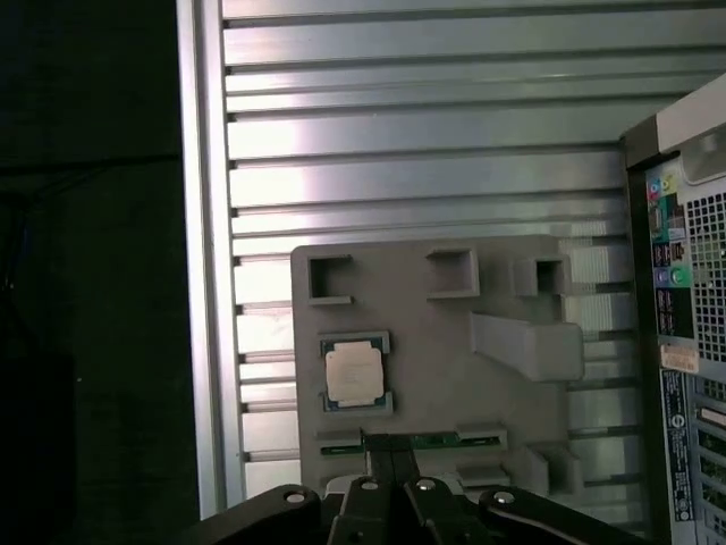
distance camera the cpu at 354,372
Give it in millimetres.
346 millimetres.
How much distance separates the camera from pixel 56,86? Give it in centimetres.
120.4 centimetres.
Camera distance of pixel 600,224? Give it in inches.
14.8 inches.
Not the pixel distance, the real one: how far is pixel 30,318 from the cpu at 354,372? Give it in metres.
1.207 metres.
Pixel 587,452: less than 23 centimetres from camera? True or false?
False.
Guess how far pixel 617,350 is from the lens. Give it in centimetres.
37.2 centimetres.
